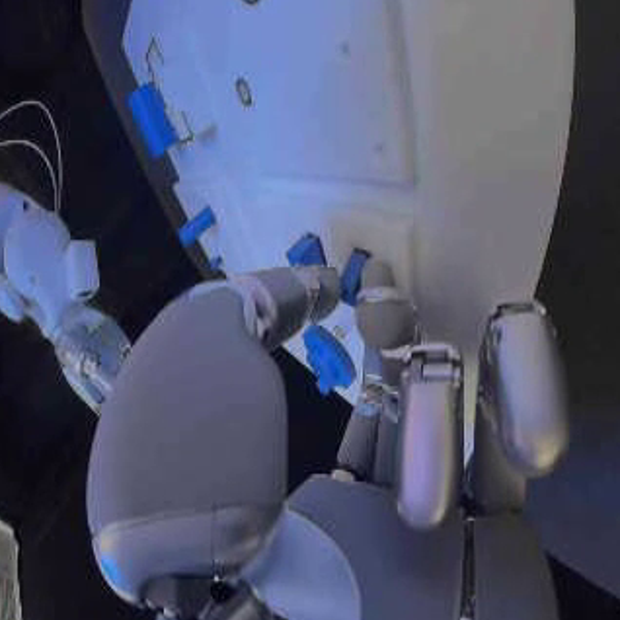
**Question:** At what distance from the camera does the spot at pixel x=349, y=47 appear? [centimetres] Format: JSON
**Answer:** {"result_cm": 7.2}

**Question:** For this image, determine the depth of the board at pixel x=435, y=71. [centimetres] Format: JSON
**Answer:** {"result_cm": 6.0}

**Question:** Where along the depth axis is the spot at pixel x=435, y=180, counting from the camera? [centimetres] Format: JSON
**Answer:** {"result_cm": 8.1}

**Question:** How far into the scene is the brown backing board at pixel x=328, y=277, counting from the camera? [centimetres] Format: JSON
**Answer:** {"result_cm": null}

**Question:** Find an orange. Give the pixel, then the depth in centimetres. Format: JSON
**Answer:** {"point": null, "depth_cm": null}

